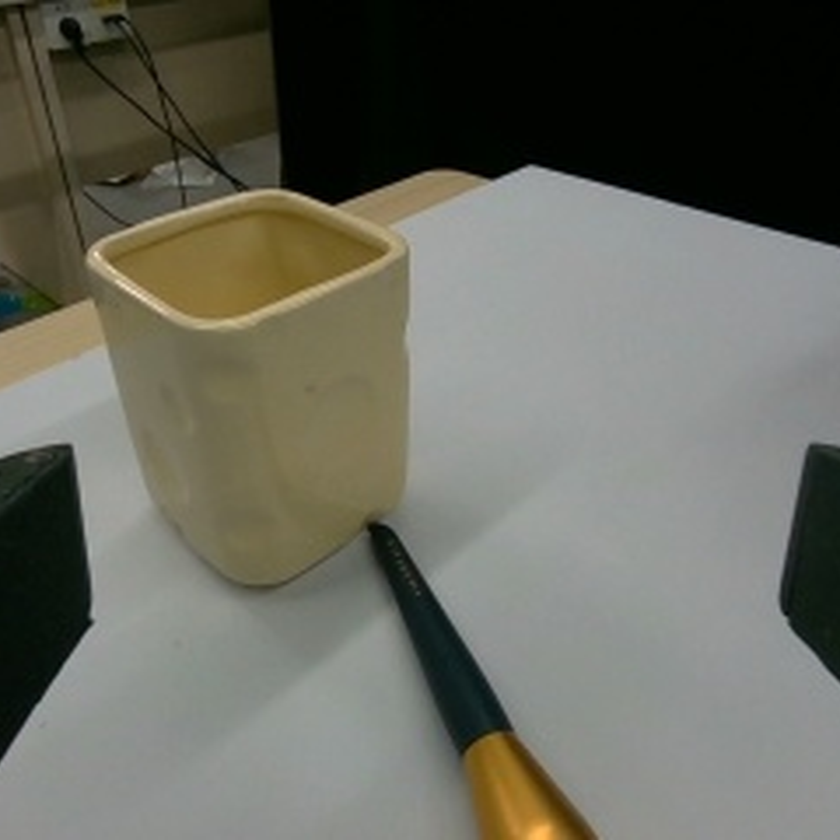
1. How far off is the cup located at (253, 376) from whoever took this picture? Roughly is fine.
21 centimetres
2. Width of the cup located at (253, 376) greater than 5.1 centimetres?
yep
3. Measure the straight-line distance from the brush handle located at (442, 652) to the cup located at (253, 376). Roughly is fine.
10 centimetres
